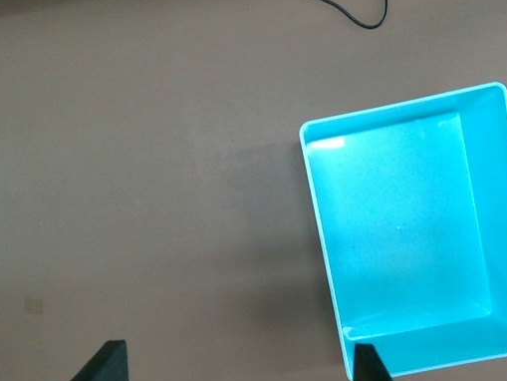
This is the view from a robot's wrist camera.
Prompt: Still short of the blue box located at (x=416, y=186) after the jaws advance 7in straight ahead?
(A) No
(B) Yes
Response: B

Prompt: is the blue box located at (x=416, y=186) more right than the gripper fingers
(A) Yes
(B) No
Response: A

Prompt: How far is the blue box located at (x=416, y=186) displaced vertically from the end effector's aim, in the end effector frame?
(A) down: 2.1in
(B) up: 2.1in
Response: B

